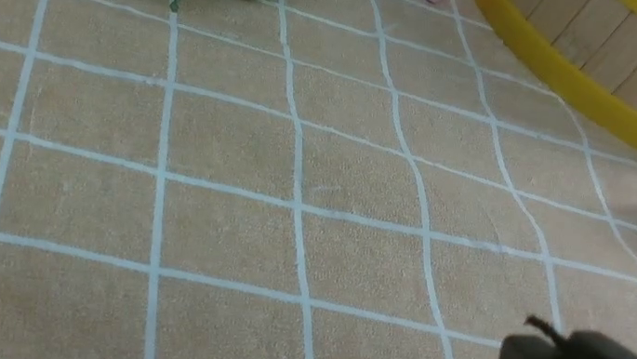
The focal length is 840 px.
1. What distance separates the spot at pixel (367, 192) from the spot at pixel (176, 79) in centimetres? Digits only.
7.9
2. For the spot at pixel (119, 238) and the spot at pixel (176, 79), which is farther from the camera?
spot at pixel (176, 79)
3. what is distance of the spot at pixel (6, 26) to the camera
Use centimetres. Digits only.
27.6
